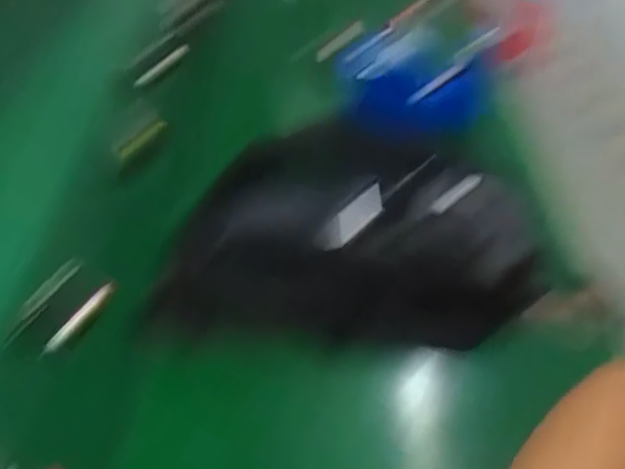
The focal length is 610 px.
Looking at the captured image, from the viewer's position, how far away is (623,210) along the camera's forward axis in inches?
65.97

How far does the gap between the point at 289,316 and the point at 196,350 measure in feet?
0.246

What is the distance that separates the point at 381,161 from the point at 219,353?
0.663 ft

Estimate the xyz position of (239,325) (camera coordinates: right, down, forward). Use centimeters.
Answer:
(-5.5, 6.8, 45.8)

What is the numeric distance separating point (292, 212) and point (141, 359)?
0.158 m

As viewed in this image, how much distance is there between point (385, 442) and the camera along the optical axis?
0.438 metres

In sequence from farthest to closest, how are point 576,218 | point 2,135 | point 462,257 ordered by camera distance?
point 576,218 > point 2,135 > point 462,257

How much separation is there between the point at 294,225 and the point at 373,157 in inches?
3.91

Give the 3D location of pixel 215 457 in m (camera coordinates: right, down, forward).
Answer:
(-0.071, 0.163, 0.448)

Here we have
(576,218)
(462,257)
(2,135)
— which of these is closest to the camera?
(462,257)

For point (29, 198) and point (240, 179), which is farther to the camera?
point (29, 198)

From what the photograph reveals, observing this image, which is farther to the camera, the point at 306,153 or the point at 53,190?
the point at 53,190

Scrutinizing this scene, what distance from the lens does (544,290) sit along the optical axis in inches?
17.31

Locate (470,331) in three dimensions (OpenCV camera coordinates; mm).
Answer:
(111, 68, 431)

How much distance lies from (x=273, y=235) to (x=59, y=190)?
0.432 metres

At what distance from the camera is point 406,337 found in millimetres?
439

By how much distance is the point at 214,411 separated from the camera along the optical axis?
45.5 cm

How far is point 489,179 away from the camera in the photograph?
0.456m

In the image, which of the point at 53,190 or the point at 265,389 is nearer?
the point at 265,389

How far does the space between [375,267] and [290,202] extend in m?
0.083

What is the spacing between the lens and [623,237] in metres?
1.697

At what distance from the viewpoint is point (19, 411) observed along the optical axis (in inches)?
17.12

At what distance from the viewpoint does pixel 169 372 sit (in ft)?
1.509
